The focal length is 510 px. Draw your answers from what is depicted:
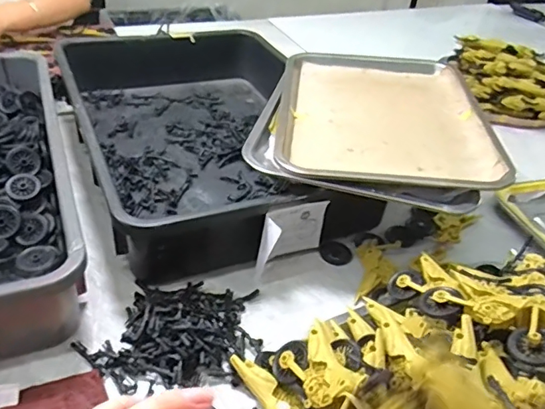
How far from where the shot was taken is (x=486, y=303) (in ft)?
1.399

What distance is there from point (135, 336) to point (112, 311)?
0.060m

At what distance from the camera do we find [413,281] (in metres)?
0.517

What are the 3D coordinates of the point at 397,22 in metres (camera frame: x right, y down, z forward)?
(0.376, -0.547, 1.527)

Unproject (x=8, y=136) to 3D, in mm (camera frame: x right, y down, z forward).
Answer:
(-332, -85, 637)

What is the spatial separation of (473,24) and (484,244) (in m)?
1.117

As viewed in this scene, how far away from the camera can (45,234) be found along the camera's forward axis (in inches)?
22.68

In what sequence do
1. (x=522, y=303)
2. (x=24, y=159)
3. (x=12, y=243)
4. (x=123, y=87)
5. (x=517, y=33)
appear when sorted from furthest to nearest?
(x=517, y=33) → (x=123, y=87) → (x=24, y=159) → (x=12, y=243) → (x=522, y=303)

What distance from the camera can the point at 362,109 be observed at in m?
0.691

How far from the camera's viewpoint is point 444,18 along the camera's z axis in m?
1.574

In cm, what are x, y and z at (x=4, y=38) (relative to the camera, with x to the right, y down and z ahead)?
(-53.6, -33.2, 101.5)

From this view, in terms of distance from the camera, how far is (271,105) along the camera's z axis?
66.0 cm

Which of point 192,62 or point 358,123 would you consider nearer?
point 358,123

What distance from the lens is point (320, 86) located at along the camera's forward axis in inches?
29.13

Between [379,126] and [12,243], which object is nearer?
[12,243]

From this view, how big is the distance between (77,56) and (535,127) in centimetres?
81.6

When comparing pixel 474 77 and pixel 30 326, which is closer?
pixel 30 326

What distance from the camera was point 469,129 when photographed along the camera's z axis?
2.094 feet

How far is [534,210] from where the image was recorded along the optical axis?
0.730 meters

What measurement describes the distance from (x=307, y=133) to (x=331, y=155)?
2.31 inches

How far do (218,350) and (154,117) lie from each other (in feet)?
1.595

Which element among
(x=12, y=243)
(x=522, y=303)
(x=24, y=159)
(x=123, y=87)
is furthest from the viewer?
(x=123, y=87)

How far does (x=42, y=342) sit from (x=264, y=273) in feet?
0.782
